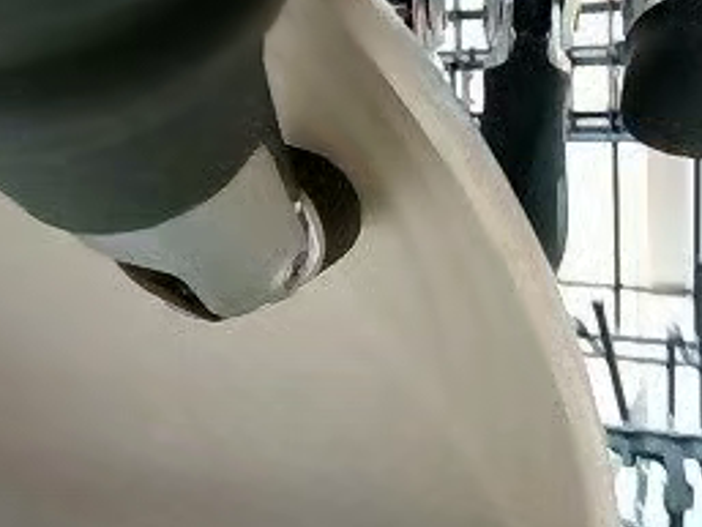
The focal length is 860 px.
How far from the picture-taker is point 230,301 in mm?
97

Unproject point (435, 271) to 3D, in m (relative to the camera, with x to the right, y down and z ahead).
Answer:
(0.012, 0.001, 0.117)

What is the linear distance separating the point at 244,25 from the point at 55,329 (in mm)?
122

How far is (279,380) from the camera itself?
0.158m

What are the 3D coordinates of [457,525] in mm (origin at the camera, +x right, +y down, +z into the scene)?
(18, 45, 147)

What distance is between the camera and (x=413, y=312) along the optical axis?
12.7 cm

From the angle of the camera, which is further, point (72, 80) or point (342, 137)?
point (342, 137)

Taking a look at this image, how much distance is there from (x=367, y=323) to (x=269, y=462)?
0.135 feet

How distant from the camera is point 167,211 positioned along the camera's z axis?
7.6cm

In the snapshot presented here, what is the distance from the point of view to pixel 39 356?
17.5cm

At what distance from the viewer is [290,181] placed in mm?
96

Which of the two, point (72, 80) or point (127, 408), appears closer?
point (72, 80)

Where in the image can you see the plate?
[1, 481]

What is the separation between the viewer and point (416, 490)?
0.150m

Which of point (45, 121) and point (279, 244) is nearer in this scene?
point (45, 121)

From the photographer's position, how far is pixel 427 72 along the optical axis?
10.0cm

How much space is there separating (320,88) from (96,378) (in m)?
0.094

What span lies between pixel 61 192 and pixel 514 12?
8.7 centimetres
